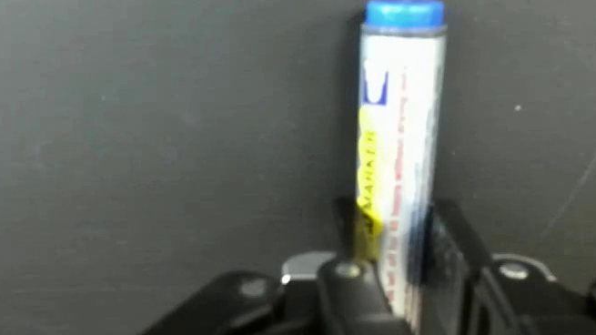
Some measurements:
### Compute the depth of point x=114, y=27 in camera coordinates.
16.1 cm.

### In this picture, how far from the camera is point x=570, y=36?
17.0 cm.

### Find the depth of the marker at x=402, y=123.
15.4 cm.

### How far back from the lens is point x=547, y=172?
18.3 cm.

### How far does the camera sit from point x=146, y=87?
16.6 cm.

